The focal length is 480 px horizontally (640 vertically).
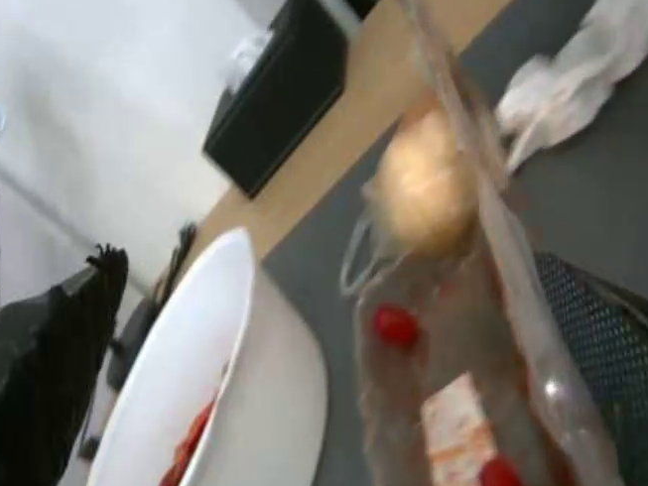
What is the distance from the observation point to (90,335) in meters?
0.10

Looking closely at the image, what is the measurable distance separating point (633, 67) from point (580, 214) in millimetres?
67

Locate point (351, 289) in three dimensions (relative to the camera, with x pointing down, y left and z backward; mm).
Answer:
(27, -21, -383)

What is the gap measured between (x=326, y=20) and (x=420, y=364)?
1.665 feet

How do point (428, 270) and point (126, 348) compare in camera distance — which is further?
point (126, 348)

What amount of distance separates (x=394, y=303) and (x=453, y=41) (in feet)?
0.74

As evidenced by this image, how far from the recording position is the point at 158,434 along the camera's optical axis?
0.44 meters

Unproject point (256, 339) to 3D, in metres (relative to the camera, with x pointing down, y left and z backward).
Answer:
(0.045, 0.042, -0.296)

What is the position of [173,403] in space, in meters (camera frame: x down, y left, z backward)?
(0.116, 0.145, -0.451)

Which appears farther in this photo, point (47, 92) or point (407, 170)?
point (47, 92)

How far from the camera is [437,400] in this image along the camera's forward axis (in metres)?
0.27

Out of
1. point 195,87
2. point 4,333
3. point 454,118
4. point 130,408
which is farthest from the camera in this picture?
point 195,87

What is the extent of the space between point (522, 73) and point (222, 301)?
0.896 feet

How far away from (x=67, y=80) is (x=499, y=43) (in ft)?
2.42

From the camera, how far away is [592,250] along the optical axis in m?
0.24

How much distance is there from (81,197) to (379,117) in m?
0.71

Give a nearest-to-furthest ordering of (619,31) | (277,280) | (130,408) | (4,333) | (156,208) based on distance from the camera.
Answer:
(4,333) → (619,31) → (130,408) → (277,280) → (156,208)

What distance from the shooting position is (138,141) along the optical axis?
0.88 metres

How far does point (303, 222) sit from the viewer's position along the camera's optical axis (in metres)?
0.54

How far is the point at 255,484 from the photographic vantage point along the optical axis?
280 millimetres

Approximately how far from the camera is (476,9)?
455mm

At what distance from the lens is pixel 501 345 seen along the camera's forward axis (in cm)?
25.8

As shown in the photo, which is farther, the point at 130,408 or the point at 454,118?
the point at 130,408
